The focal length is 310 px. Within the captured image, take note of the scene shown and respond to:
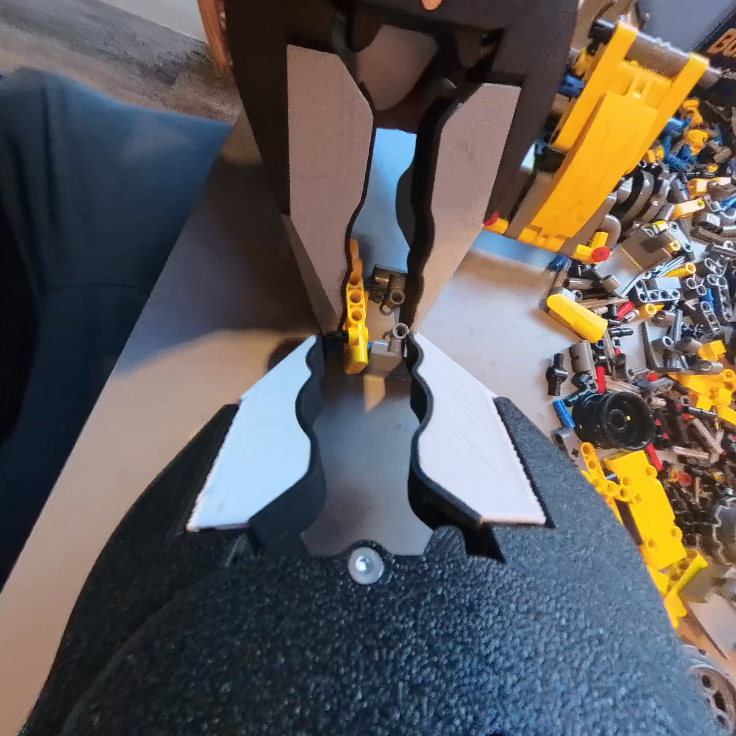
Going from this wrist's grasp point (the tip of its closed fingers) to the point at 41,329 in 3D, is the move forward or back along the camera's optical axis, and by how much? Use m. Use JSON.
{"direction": "forward", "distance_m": 0.078}

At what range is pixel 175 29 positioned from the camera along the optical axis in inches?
37.87

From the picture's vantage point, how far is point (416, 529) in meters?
0.148

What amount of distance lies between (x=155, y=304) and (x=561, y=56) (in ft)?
0.592

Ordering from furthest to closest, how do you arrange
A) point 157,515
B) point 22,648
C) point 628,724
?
1. point 22,648
2. point 157,515
3. point 628,724

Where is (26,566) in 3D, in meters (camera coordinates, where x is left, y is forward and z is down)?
(0.133, 0.120, 0.077)

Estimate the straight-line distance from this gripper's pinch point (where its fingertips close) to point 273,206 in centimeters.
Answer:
9.1

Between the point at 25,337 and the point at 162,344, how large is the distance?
0.179 meters

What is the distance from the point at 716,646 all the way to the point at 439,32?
0.913ft

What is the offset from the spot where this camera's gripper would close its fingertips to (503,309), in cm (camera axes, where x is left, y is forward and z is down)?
(-7.9, 2.7, -2.0)

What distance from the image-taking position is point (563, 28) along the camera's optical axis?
0.291 feet

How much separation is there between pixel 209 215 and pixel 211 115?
1.092 m

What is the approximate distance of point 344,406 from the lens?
0.154 meters

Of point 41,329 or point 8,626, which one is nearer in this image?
point 8,626

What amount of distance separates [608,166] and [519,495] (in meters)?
0.151

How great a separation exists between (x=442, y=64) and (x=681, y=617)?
27.2 cm

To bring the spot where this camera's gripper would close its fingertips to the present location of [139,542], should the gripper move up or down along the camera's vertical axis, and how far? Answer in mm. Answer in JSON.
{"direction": "down", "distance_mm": 47}

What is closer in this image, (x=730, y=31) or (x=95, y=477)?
(x=95, y=477)

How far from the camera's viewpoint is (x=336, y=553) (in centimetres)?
14.0

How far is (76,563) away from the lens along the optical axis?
123 mm

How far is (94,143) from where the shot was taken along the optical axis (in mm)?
277

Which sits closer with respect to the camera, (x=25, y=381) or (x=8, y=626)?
(x=8, y=626)

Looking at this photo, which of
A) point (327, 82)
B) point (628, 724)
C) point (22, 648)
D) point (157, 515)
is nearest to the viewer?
point (628, 724)

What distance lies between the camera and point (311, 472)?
0.072 meters

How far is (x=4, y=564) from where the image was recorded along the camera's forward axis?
0.202 metres

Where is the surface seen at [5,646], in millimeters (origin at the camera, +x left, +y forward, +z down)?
(135, 115, 103)

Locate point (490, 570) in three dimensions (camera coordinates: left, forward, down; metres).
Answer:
(-0.020, 0.051, 0.034)
